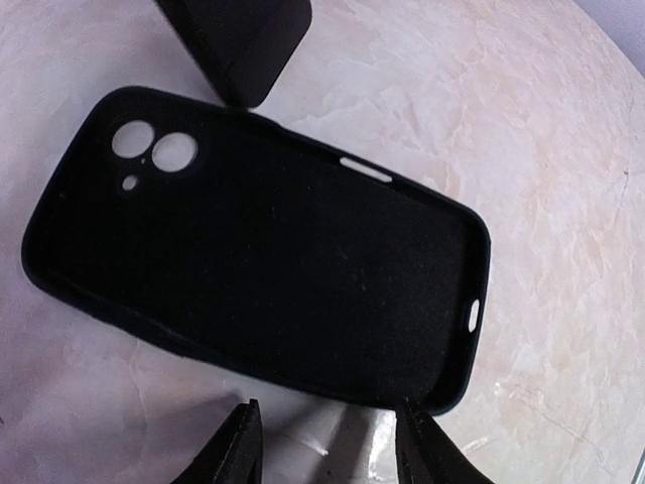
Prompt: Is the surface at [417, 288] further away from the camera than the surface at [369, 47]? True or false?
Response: false

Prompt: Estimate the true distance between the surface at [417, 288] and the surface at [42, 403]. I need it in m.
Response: 0.134 m

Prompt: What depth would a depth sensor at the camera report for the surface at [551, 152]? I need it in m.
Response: 0.165 m

